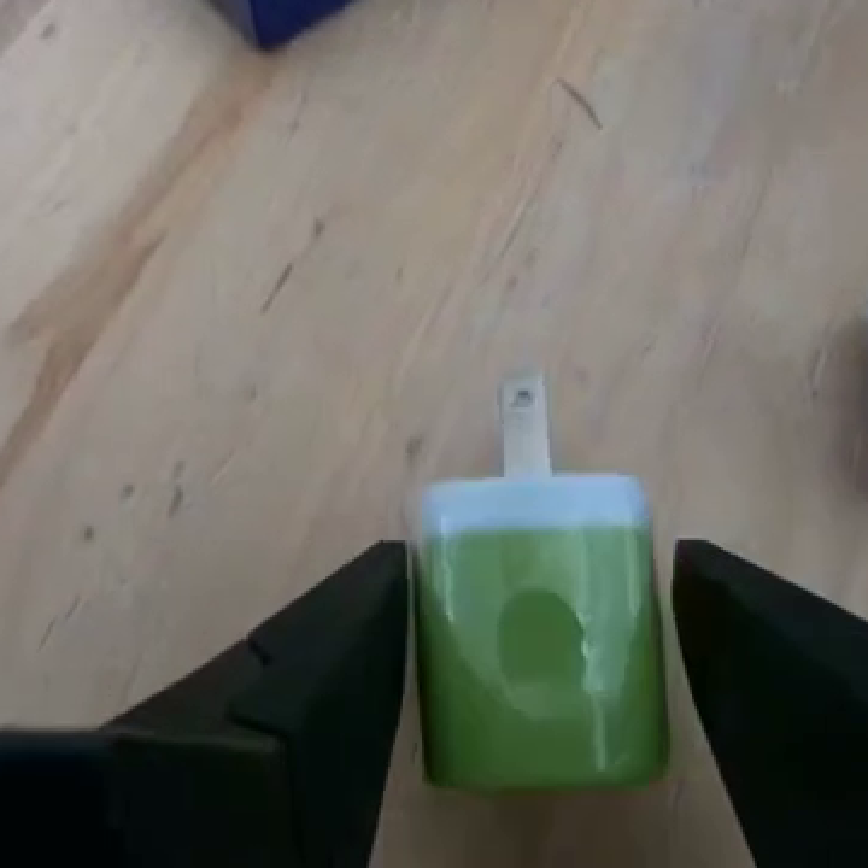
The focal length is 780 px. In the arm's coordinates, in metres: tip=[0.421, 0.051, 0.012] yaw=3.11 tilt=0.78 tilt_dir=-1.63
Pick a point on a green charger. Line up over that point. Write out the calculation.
Green charger: pixel (538, 649)
Going straight down, the gripper lands at: (539, 571)
Error right in the image ≈ -0.003 m
Error up in the image ≈ -0.014 m
Image right, in the arm's axes = (cos(yaw), sin(yaw)) = (cos(3.11), sin(3.11)) = (-1.000, 0.032)
Image up, in the arm's axes = (-sin(yaw), cos(yaw)) = (-0.032, -1.000)
Move = error right × image right + error up × image up = -0.003 × (-1.000, 0.032) + (-0.014) × (-0.032, -1.000) = (0.003, 0.014) m
Goal = tip + move = (0.421, 0.051) + (0.003, 0.014) = (0.424, 0.065) m
Length of the move = √(0.003² + 0.014²) = 0.014 m
Already lined up (within 0.02 m)? 0.014 < 0.02, so yes
